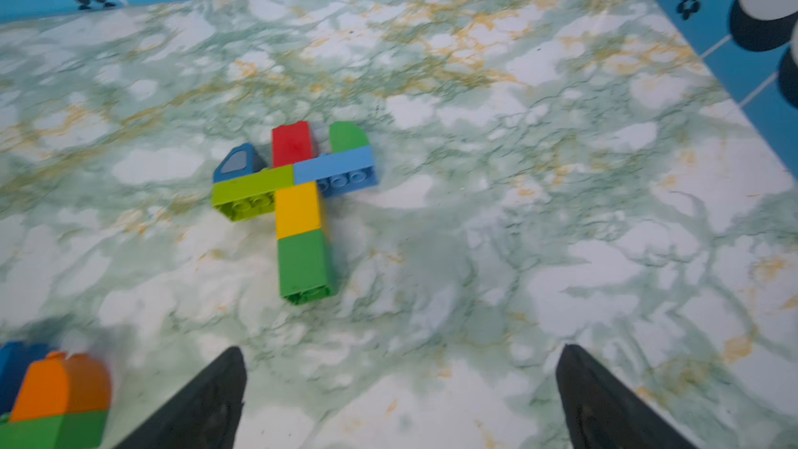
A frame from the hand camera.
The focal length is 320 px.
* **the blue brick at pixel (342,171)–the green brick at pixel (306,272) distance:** 7.6 centimetres
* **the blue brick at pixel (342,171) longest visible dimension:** 6.3 centimetres
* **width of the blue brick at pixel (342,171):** 3.7 centimetres
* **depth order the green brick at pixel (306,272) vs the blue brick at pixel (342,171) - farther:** the blue brick
